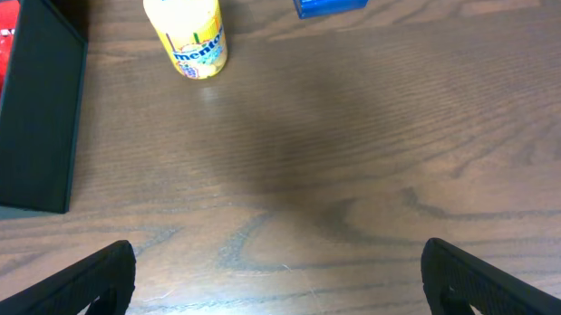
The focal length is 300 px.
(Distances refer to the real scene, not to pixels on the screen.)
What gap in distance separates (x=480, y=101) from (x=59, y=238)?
1.380 ft

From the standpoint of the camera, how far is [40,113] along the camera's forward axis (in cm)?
22.8

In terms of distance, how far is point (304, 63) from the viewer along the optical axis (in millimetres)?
307

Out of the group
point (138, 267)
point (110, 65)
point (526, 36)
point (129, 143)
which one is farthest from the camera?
point (526, 36)

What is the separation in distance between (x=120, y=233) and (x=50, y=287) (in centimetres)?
21.0

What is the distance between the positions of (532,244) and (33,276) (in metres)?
0.433

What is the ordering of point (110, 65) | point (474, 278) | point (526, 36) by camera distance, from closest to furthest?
point (474, 278)
point (110, 65)
point (526, 36)

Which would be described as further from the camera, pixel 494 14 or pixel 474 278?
pixel 494 14

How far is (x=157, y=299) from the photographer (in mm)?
239

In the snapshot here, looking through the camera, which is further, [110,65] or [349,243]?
[110,65]

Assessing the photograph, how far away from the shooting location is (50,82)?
242mm

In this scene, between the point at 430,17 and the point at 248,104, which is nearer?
the point at 248,104

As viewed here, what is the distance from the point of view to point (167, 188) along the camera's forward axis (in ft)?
0.869

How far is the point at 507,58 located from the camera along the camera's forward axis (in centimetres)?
32.0

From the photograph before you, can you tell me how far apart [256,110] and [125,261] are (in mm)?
215

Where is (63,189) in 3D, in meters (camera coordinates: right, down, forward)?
(-0.190, 0.028, 0.251)

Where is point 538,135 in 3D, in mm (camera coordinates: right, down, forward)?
(258, -22, 297)

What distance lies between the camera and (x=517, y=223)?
10.69 inches

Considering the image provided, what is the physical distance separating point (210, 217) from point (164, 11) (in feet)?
0.556

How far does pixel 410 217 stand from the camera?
268mm

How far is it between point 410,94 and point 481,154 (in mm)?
89

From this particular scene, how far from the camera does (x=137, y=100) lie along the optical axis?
287mm

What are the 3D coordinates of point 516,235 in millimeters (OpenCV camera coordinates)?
(213, 71, 268)
